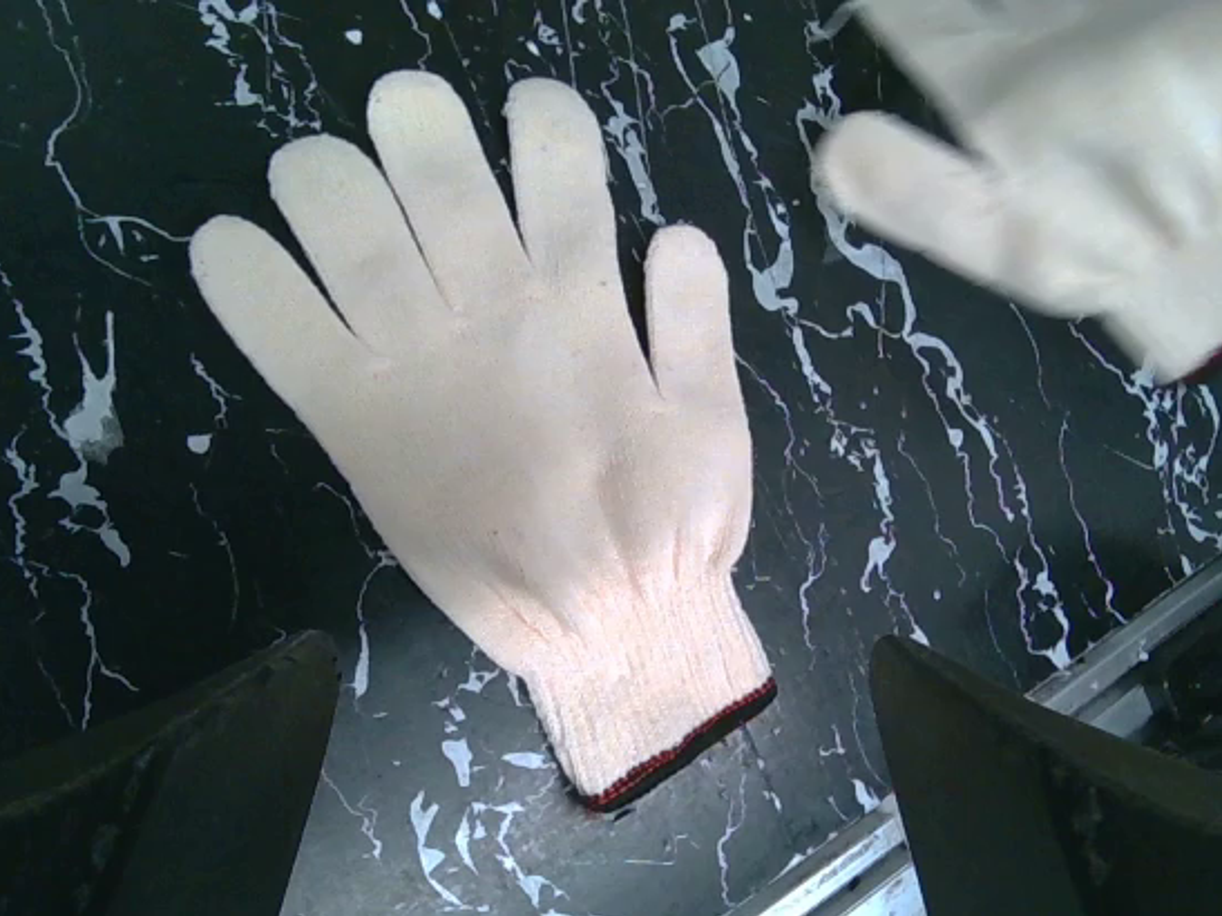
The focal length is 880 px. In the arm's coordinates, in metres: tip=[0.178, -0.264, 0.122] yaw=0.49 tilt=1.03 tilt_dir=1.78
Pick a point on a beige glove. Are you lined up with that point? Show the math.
Beige glove: pixel (510, 423)
Spot straight below the gripper: (445, 642)
Gap right in the picture ~ 0.016 m
Gap up in the picture ~ 0.064 m
Picture right, in the arm's axes = (cos(yaw), sin(yaw)) = (cos(0.49), sin(0.49)) = (0.882, 0.471)
Picture up, in the arm's axes = (-sin(yaw), cos(yaw)) = (-0.471, 0.882)
Move = gap right * picture right + gap up * picture up = 0.016 * (0.882, 0.471) + 0.064 * (-0.471, 0.882) = (-0.016, 0.064) m
New position = tip + move = (0.178, -0.264) + (-0.016, 0.064) = (0.162, -0.200) m
Distance to move = sqrt((-0.016)**2 + 0.064**2) = 0.066 m
Lined up (within 0.02 m)? 0.066 >= 0.02, so no
